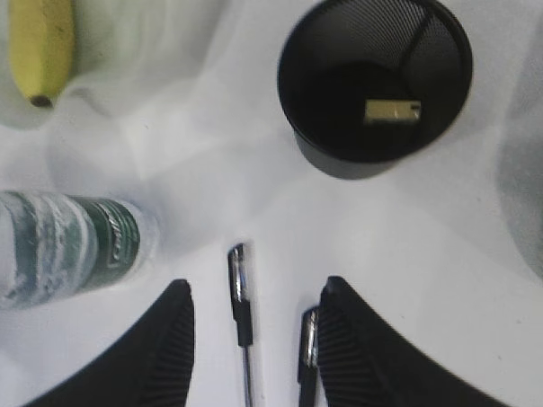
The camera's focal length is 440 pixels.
State whether the bottle appears left or right of the gripper.
left
I'm trying to aim at the pens — tell me the sideways and up/down shift.
4 mm left, 114 mm down
In this picture, the tan eraser is left of the gripper or right?
right
How close are the fingertips to the banana, distance-wise?
247 mm
How far is the pen holder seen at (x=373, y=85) beyond where the jaws currently end, along the gripper axis?
187 mm
How far does the TCP still need to travel forward to reach the level of the bottle?
80 mm
What's the depth to the tan eraser?
266 mm
is the gripper right of the pen holder
Write 1 for yes and 0 for no.
0
